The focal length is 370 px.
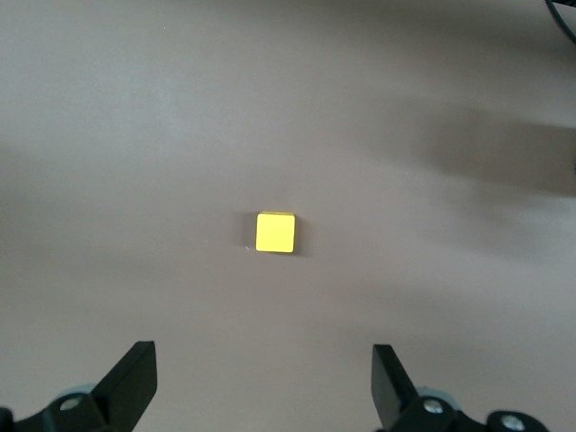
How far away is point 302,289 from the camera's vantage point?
1.781 feet

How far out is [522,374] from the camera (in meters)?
0.540

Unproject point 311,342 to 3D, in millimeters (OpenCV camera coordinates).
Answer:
(36, 189, 548)

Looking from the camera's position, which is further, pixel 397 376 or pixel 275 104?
pixel 275 104

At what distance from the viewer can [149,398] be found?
0.465 feet

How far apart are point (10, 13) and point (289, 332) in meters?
0.608

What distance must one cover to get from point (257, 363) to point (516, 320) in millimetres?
390

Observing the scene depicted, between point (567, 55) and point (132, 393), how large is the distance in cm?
64.6

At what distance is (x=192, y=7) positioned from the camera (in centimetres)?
51.7

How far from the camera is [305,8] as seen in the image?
51.2 cm

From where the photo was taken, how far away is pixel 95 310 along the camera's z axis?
1.824 ft

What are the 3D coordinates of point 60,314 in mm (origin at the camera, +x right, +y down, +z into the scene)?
(-347, 150, 558)

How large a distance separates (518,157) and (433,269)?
0.199 m

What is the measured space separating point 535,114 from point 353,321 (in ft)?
1.285

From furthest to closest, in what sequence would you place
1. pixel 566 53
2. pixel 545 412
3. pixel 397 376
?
1. pixel 545 412
2. pixel 566 53
3. pixel 397 376

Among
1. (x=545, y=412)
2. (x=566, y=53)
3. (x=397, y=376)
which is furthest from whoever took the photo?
(x=545, y=412)

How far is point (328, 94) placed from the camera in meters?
0.520

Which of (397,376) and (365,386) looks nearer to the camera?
(397,376)

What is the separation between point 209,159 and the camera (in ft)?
1.748

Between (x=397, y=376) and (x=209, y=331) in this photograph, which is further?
(x=209, y=331)

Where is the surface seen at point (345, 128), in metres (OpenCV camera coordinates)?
(0.081, -0.124, 0.523)

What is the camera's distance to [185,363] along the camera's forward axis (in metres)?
0.557

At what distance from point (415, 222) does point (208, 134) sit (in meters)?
0.324
